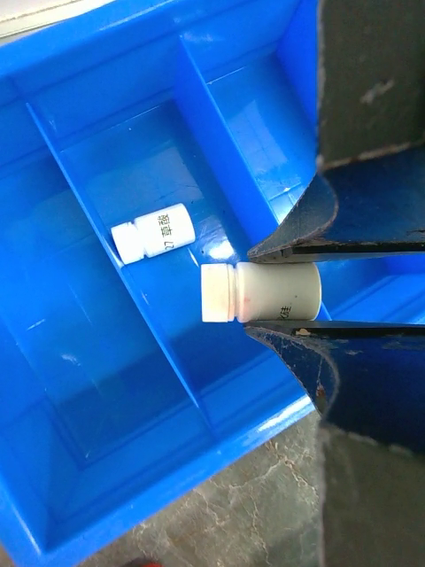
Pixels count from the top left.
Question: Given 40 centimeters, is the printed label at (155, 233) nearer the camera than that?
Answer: yes

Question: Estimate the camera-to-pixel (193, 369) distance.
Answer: approximately 22.6 centimeters

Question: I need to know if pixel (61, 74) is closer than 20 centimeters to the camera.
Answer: yes

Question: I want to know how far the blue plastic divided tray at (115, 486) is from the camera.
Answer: approximately 16.3 centimeters

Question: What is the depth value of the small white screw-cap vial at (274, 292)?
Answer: approximately 12.9 centimeters

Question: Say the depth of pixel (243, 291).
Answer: approximately 12.9 centimeters

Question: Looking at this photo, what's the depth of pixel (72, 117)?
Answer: approximately 19.0 centimeters

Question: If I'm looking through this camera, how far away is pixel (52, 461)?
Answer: approximately 18.0 centimeters

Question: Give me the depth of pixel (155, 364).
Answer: approximately 22.4 centimeters

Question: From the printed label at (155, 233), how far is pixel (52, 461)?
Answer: approximately 13.4 centimeters

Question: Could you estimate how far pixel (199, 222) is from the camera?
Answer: approximately 23.0 centimeters

